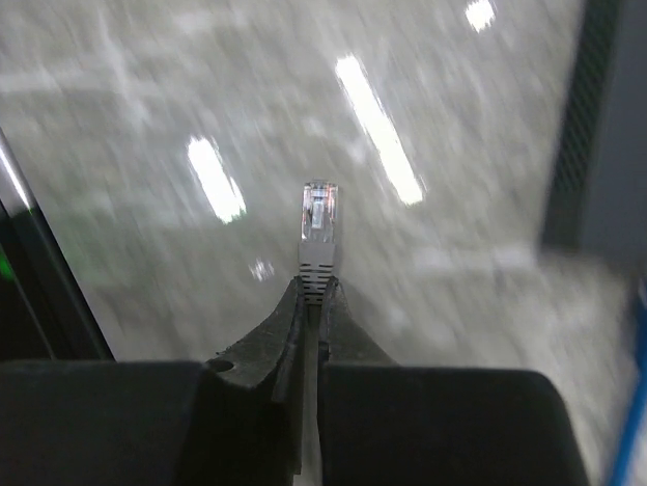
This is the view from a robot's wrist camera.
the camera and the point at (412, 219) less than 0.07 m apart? No
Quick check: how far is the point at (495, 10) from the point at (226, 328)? 0.154 m
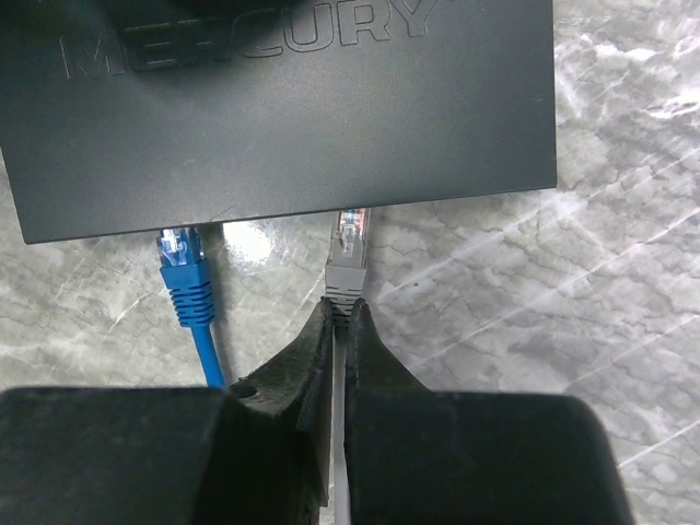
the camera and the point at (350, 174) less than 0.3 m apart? Yes
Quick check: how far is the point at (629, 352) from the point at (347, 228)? 0.113 m
